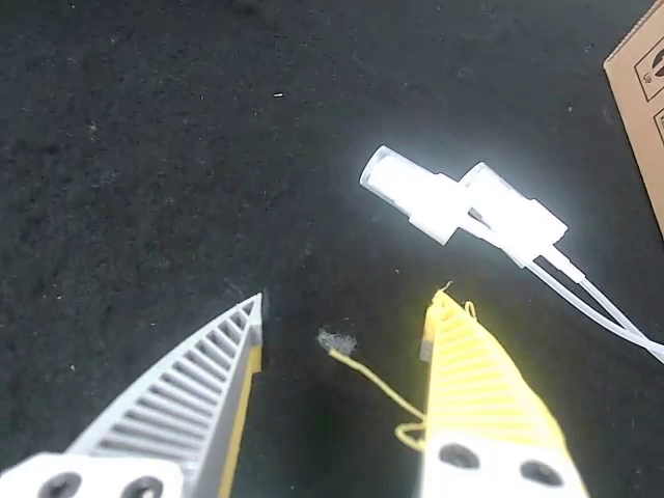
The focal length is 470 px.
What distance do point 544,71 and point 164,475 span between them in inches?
9.94

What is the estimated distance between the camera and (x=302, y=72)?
0.212 metres

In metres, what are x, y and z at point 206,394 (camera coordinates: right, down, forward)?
(-0.023, 0.031, 0.096)

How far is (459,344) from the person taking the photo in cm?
11.5

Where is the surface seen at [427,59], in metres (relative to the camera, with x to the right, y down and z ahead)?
(0.053, -0.089, 0.231)

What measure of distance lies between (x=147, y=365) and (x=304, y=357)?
50 mm

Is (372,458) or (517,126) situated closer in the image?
(372,458)

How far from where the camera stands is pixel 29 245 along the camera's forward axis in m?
0.158

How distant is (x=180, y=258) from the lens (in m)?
0.166

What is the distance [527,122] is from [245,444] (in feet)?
0.617

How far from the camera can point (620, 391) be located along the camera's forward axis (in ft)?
0.570

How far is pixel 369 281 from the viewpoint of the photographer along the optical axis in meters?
0.176

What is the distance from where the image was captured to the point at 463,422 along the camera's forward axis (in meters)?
0.091

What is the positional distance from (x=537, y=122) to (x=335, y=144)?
103 millimetres

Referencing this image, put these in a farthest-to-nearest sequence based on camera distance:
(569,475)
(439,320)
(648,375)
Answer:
(648,375), (439,320), (569,475)

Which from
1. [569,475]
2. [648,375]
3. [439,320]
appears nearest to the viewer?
[569,475]

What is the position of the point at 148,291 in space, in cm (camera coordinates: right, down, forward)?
(-5.8, 1.6, 15.9)

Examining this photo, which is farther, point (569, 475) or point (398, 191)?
point (398, 191)

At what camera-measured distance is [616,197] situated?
0.706 ft

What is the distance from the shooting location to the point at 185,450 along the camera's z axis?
8.2 centimetres

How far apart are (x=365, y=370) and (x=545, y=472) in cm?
8.9

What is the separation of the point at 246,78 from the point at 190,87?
2.4 cm

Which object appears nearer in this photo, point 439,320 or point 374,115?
point 439,320
